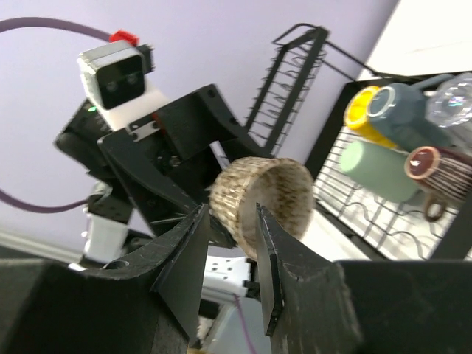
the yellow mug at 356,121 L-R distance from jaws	right: 20.0 centimetres
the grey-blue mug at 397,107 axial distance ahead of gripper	23.7 centimetres
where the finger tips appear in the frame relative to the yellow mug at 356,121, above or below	below
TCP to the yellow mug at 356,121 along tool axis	30.7 centimetres
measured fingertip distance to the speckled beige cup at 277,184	8.7 centimetres
